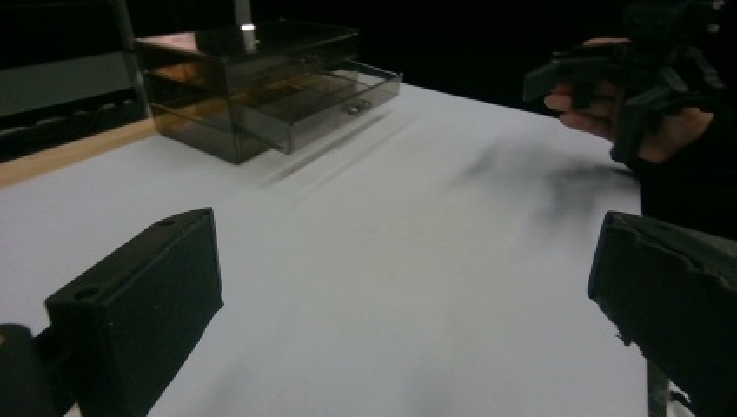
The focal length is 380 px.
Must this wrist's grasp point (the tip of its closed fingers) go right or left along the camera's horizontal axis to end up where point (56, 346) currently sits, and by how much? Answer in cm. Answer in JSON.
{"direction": "left", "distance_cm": 5.8}

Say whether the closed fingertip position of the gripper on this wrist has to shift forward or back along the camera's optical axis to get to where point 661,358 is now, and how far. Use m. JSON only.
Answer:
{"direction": "back", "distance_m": 0.042}

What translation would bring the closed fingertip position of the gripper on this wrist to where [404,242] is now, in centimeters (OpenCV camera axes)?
(2.0, 2.1, 19.5)

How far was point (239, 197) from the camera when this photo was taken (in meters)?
0.34

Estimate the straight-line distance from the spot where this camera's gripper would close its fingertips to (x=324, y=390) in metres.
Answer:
0.13

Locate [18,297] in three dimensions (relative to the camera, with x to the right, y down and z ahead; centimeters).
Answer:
(-22.0, 5.7, 23.5)

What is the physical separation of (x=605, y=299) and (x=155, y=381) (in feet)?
0.30

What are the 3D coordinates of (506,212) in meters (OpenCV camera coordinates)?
(0.131, 0.005, 0.353)

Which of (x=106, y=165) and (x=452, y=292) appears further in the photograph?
(x=106, y=165)

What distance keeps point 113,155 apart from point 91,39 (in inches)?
53.68

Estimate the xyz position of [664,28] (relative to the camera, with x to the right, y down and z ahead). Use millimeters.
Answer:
(249, -150, 312)

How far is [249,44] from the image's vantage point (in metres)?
0.39

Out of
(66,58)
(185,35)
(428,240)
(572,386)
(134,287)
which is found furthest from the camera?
(66,58)

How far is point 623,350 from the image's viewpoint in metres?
0.23

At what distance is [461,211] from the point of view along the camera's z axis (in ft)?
1.15

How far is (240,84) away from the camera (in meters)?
0.36

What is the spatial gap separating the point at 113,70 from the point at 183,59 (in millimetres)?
1411

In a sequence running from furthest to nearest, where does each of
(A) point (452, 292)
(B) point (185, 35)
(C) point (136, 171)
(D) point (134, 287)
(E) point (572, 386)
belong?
1. (B) point (185, 35)
2. (C) point (136, 171)
3. (A) point (452, 292)
4. (E) point (572, 386)
5. (D) point (134, 287)

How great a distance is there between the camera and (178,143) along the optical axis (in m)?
0.42

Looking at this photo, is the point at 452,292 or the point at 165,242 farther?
the point at 452,292

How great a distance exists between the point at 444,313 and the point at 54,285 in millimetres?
257

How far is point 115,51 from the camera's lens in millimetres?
1448

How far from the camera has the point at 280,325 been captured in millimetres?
232

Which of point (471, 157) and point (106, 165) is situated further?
point (471, 157)

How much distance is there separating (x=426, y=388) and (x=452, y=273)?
9.6 centimetres

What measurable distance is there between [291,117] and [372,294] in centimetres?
25.5

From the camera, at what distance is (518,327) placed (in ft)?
0.80
